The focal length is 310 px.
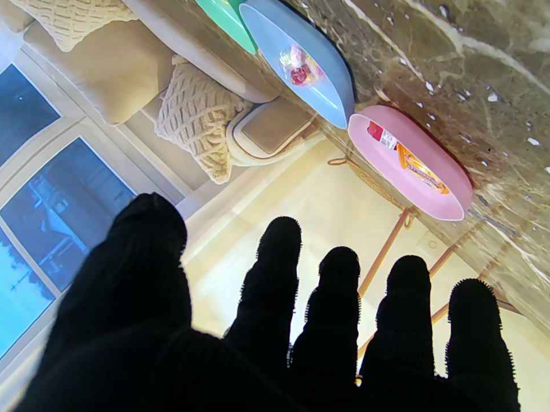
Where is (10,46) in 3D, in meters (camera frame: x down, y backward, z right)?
(-0.324, -0.676, -0.535)

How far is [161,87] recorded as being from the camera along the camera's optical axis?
2.184 ft

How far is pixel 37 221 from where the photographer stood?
596 millimetres

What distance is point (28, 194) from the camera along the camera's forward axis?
0.609 metres

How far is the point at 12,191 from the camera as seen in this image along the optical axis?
2.015 feet

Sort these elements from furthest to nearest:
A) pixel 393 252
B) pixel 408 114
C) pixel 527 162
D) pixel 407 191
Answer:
1. pixel 393 252
2. pixel 407 191
3. pixel 408 114
4. pixel 527 162

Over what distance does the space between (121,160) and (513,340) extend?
0.748m

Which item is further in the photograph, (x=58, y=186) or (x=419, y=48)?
(x=58, y=186)

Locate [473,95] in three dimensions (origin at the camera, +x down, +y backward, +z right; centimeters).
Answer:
(-5.9, -15.9, 10.6)

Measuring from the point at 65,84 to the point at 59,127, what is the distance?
0.318ft

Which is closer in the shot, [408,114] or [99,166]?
[408,114]

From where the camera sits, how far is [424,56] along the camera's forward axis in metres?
0.165

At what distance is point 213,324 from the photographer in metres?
0.583

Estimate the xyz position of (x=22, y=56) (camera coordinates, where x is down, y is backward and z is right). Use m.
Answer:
(-0.304, -0.680, -0.513)

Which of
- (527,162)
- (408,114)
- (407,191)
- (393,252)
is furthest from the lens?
(393,252)

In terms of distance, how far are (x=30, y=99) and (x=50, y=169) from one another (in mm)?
162

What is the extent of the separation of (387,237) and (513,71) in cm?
48.3

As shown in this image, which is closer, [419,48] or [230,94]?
[419,48]

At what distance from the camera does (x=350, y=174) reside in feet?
2.043

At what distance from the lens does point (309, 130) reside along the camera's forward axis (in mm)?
627

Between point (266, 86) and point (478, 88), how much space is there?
1.675 ft

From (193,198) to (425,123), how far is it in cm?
44.9

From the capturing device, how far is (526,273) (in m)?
0.306
